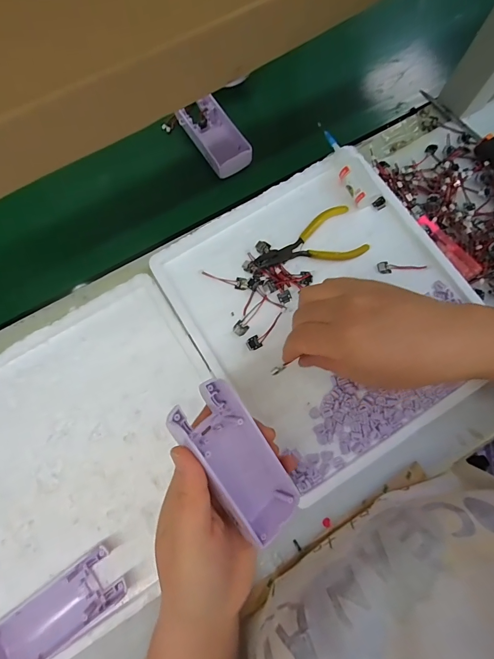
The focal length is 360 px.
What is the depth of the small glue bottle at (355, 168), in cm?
36.9
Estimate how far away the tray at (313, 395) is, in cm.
34.2
